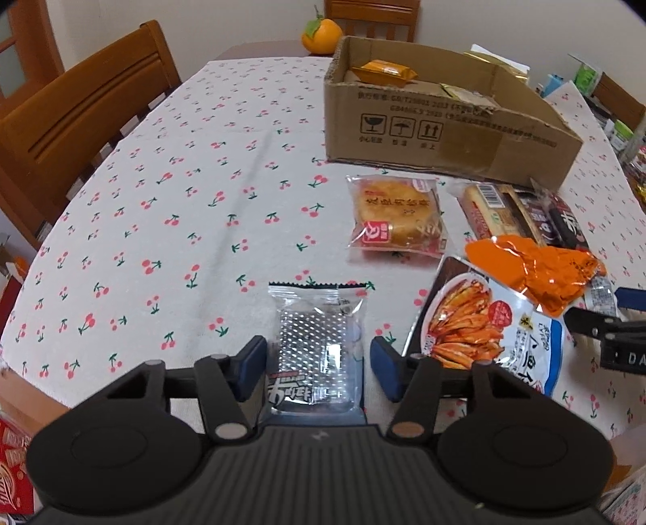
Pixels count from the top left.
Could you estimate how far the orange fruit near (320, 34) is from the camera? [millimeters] 423 mm
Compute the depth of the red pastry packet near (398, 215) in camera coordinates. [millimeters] 190 mm
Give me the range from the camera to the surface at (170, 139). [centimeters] 29.0 cm
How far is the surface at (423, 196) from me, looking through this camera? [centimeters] 20.1 cm
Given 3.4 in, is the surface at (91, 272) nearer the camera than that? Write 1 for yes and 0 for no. 0
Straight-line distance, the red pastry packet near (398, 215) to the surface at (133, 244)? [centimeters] 19.9 cm
